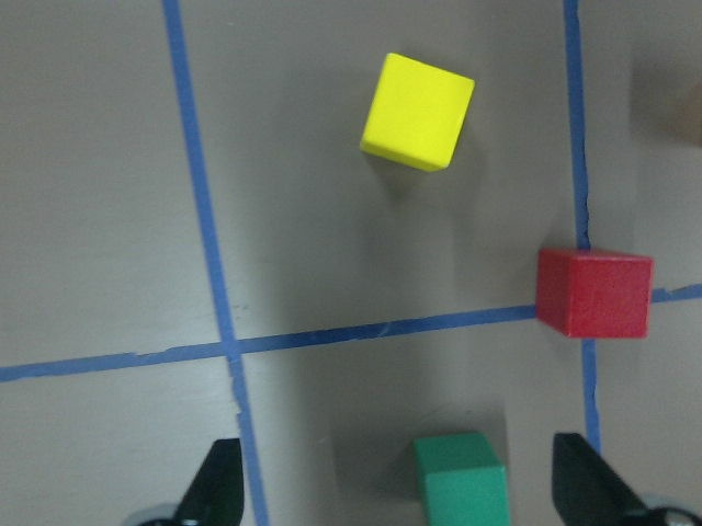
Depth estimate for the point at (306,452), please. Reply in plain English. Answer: It's about 35.0 centimetres away.
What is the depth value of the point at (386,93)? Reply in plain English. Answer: Roughly 27.2 centimetres from the viewpoint.
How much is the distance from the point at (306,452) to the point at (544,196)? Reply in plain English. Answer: Around 23.5 centimetres, point to point.
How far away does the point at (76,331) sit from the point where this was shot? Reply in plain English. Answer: 33.3 centimetres.
